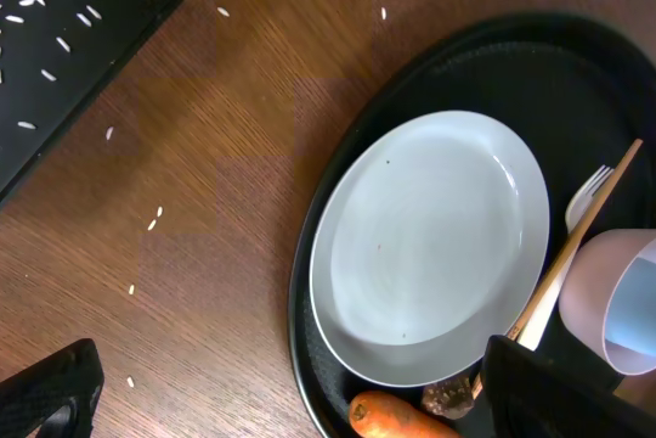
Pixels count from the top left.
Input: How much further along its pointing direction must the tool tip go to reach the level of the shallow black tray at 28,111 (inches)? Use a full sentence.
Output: The fingertips would come level with the shallow black tray at 28,111 after a forward move of 4.6 in.
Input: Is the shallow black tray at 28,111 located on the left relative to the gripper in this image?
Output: Yes.
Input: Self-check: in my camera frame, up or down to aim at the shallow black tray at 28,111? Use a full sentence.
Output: To point right at the shallow black tray at 28,111, the image-frame shift for the gripper is up.
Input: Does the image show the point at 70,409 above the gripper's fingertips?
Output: No.
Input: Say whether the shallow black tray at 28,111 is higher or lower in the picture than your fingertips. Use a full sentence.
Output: The shallow black tray at 28,111 is higher in the picture.
